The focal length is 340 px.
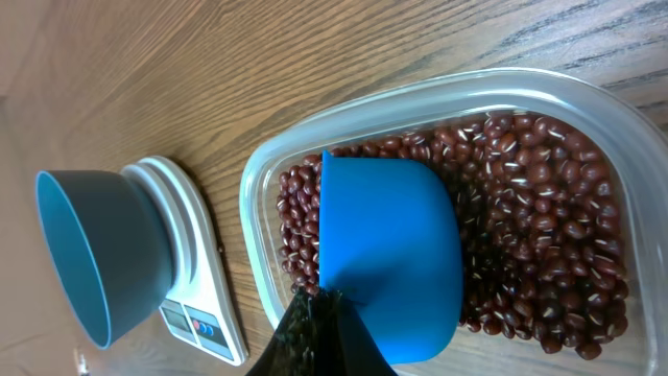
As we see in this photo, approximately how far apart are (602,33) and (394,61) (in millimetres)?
87

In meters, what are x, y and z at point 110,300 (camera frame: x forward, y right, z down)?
(0.254, -0.168, 0.086)

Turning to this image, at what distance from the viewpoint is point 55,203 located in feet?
1.114

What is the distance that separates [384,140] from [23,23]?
76.3 cm

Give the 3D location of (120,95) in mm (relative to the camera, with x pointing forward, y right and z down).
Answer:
(403, -253, -109)

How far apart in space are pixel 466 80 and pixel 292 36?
15.3cm

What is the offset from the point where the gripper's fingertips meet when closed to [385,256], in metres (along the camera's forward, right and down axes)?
(0.010, 0.017, -0.013)

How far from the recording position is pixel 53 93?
0.571 metres

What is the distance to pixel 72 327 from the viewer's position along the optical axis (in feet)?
3.019

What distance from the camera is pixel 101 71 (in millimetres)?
423

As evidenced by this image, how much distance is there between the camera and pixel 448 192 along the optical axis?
0.438 ft

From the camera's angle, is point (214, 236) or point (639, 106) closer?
point (639, 106)

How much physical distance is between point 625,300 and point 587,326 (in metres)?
0.015

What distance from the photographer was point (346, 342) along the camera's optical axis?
0.212 ft

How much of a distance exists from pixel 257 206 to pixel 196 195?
0.175 metres

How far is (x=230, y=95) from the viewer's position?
27.0 cm

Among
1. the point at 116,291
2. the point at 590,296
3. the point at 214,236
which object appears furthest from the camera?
the point at 214,236

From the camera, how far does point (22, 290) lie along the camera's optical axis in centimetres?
84.5

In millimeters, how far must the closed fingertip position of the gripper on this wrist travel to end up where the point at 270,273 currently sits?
85

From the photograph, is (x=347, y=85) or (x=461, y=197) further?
(x=347, y=85)

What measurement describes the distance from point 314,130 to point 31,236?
3.557ft

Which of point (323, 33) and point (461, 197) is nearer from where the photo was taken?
point (461, 197)

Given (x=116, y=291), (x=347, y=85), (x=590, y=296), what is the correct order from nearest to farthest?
(x=590, y=296) → (x=347, y=85) → (x=116, y=291)

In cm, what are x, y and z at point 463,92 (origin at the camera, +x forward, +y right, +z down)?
(9.3, 3.7, -2.6)

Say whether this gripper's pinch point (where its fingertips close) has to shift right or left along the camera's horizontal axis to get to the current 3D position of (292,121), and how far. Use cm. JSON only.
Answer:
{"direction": "left", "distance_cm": 2.6}

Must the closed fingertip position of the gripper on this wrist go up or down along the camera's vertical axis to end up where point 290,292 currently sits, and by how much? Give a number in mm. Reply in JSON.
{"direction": "down", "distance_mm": 21}

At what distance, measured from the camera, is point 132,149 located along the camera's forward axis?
415 millimetres
